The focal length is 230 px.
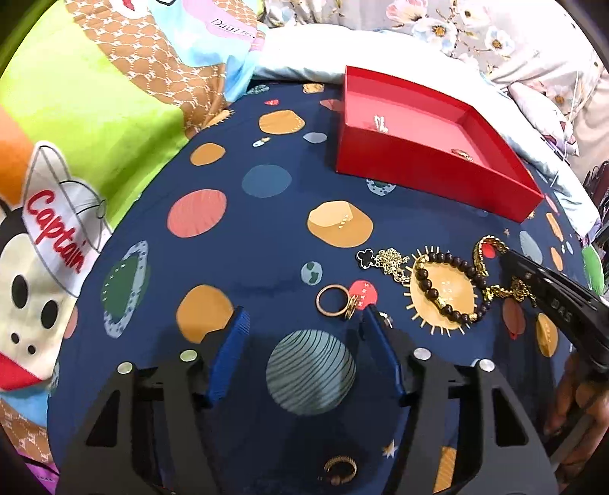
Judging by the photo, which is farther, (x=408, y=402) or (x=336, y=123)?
(x=336, y=123)

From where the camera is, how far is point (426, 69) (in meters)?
0.453

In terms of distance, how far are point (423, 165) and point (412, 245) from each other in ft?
0.233

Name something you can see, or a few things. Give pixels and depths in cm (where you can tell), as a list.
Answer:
- box (426,179): 18.3 cm
- watch (461,153)

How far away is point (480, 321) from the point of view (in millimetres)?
132

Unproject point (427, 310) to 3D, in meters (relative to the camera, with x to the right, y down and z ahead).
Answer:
(0.081, 0.042, 0.136)

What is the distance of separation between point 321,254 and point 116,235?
0.563 feet

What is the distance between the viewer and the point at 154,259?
14.1 cm

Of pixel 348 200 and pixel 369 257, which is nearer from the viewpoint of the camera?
pixel 369 257

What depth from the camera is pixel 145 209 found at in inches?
6.56

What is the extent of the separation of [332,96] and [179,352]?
1.207 ft

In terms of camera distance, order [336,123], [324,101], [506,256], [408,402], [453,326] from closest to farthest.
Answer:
[408,402]
[453,326]
[506,256]
[336,123]
[324,101]

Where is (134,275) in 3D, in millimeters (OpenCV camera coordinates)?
(-120, 20, 133)

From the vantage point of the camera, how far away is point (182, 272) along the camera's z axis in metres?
0.138

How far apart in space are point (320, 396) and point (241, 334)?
0.054m

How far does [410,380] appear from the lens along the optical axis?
63mm

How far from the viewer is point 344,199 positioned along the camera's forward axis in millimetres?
182

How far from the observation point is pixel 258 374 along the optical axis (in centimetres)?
11.0
